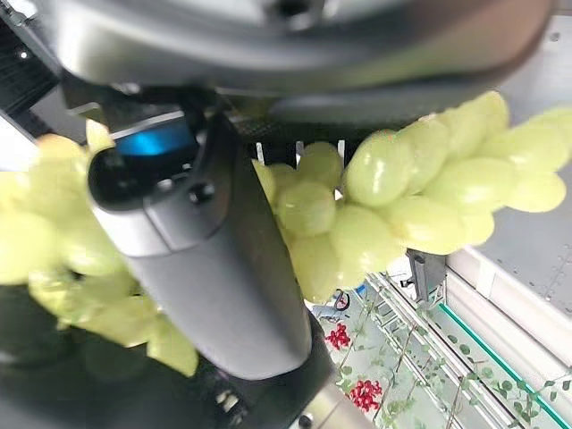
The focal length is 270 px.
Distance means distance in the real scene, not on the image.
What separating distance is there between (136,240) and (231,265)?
21 millimetres

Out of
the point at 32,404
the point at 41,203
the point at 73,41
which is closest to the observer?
the point at 73,41

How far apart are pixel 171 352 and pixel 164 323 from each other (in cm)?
1.3

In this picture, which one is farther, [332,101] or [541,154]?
[541,154]

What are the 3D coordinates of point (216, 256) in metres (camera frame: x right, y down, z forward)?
(-0.016, 0.008, 0.061)

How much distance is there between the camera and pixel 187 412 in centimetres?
10.5

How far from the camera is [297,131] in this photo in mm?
80

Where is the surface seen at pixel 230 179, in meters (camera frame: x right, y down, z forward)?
(-0.012, -0.010, 0.060)

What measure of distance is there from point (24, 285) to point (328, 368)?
0.129 m

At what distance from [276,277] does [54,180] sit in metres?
0.085

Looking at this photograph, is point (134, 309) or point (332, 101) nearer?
point (332, 101)

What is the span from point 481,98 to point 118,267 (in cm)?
14.2

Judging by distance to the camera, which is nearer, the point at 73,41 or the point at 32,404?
the point at 73,41

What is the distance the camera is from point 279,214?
0.308 ft

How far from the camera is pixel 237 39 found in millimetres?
45

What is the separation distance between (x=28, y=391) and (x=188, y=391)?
0.055m

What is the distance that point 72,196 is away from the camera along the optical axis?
0.093 meters

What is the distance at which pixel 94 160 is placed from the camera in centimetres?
6.1

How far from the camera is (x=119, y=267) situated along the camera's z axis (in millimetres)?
100

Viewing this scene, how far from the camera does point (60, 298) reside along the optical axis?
0.090 m

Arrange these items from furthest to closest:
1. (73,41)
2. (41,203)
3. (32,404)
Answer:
(41,203) > (32,404) > (73,41)

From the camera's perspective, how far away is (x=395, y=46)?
46 millimetres

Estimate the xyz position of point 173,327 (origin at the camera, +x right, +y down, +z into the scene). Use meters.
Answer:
(-0.050, 0.047, 0.121)
